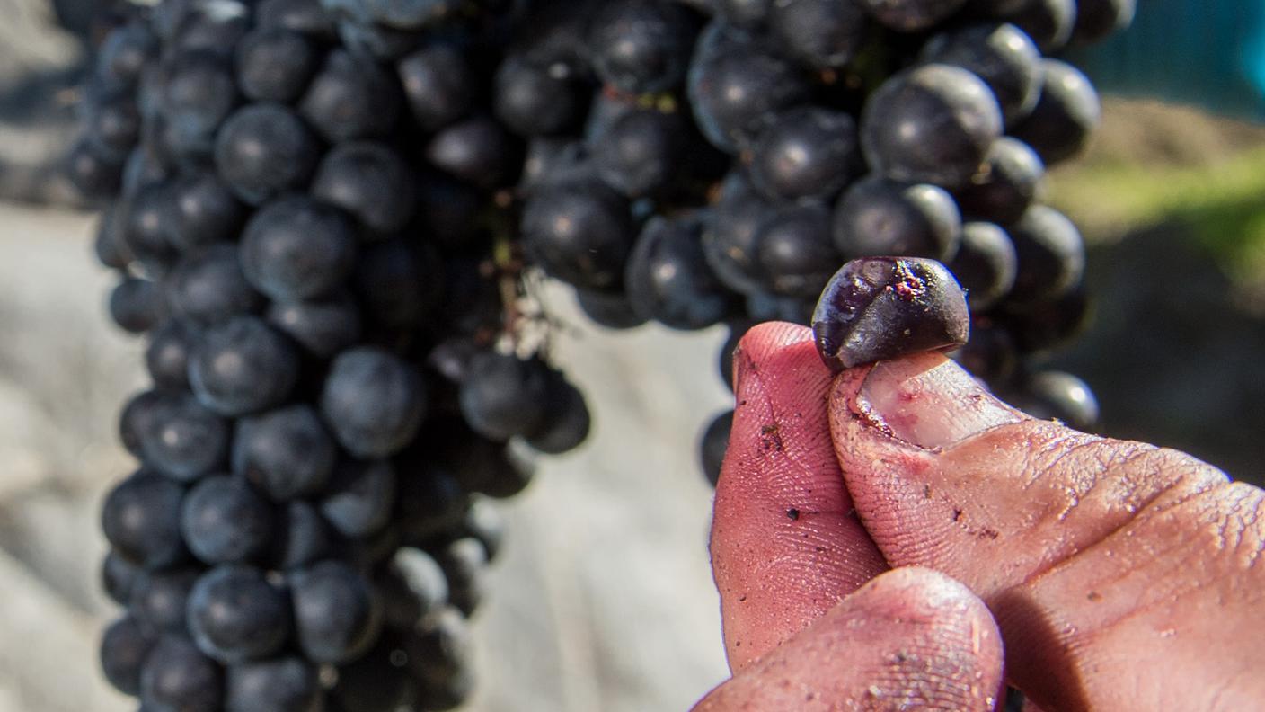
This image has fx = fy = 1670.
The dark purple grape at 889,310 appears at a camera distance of 14 centimeters.
